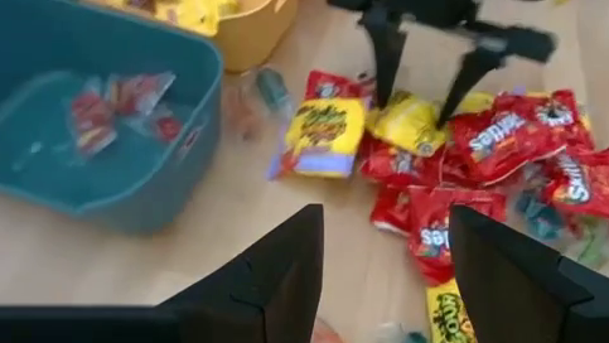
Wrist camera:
1. Which direction, right or left, is a sideways-moving arm going if it passes over the yellow packet @ (x=400, y=125) before the red packet @ (x=588, y=188)?
(a) left (b) right
(b)
2. After a horizontal flip of the picture, which one should I tell a viewer is the rightmost, the red packet @ (x=588, y=188) or the yellow packet @ (x=400, y=125)?
(a) the yellow packet (b) the red packet
(a)
3. To lose sight of the teal bin @ (x=35, y=43) as quickly as possible by panning, which way should the camera go, right or left?
(a) left (b) right
(b)
